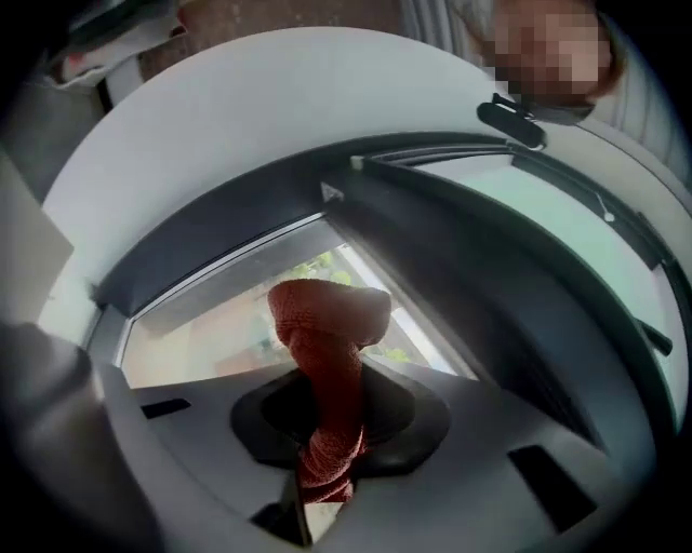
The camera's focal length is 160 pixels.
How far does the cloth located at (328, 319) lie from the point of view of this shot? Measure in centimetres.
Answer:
8.3 centimetres.
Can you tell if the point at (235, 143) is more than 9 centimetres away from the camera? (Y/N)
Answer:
Y.
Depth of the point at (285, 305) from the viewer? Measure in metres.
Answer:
0.086 metres.
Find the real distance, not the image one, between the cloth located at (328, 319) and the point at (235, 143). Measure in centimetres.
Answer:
33.8 centimetres.
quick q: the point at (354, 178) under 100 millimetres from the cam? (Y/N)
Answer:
N.
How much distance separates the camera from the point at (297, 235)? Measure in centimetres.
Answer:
33.2 centimetres.
